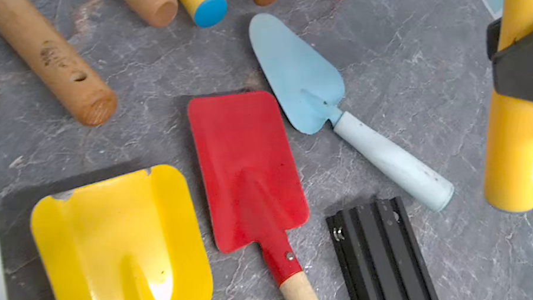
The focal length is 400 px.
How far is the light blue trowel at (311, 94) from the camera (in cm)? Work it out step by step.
Real size ≈ 17.3 cm
Edges: (249, 32), (417, 199)
Size in the image = √((417 − 249)² + (199 − 32)²) = 237 px
Distance from the camera = focal length × real size / size in the image = 400 × 17.3 / 237 = 29.2 cm
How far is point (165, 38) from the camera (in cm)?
27.2
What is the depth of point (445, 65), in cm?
44.6
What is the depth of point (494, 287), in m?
0.342
